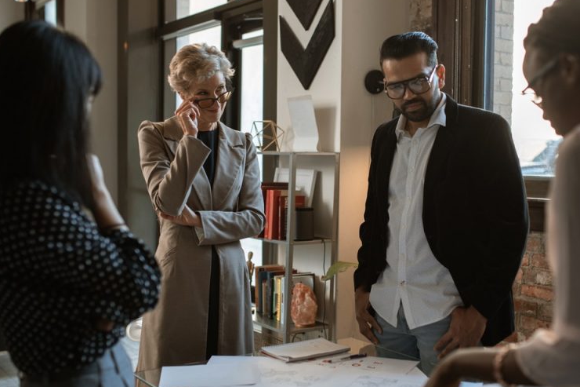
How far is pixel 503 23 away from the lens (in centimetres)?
364

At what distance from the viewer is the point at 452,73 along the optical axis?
371 centimetres

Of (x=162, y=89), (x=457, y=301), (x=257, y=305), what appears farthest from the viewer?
(x=162, y=89)

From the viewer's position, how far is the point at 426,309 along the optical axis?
222cm

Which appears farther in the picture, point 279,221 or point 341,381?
point 279,221

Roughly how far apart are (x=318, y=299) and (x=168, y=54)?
135 inches

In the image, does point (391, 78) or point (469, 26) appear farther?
point (469, 26)

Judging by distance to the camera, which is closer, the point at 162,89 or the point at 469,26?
the point at 469,26

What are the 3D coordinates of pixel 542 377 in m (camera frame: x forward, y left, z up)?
(0.89, -0.32, -0.23)

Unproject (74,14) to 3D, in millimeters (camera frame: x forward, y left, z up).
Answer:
(7386, 2157, 1795)

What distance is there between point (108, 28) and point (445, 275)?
5685mm

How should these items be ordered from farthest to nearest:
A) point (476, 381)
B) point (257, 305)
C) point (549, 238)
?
point (257, 305)
point (476, 381)
point (549, 238)

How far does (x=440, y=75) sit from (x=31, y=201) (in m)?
1.53

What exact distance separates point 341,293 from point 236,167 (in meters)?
1.61

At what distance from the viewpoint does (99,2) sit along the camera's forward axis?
23.2 feet

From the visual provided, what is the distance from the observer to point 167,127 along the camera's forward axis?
109 inches

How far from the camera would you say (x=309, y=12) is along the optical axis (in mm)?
4307

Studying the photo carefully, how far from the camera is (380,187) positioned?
2463 millimetres

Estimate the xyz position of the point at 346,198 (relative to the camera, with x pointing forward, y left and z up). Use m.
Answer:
(4.18, -0.33, -0.03)

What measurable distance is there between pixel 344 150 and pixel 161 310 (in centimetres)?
182

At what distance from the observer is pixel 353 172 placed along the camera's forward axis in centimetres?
418

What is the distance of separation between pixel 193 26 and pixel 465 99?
3183 mm

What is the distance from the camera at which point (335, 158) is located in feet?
13.6
